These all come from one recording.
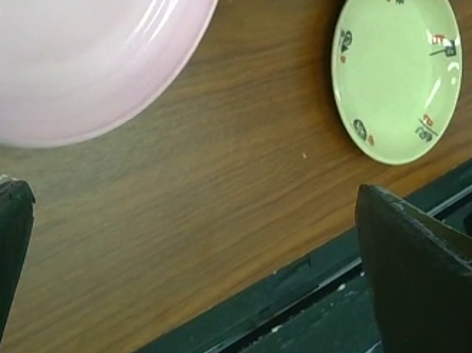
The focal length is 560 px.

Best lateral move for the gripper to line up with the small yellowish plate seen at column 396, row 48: right.
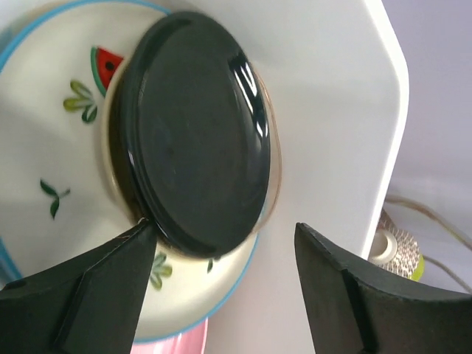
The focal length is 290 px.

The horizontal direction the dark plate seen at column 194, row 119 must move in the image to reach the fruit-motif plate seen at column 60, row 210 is left.
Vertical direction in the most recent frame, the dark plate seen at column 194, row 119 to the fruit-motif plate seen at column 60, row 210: down.
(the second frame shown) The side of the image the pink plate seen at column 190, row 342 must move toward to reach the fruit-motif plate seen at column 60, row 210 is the left.
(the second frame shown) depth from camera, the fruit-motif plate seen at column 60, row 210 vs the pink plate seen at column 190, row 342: closer
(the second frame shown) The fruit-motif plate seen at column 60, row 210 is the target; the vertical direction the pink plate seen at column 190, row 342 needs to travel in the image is up.
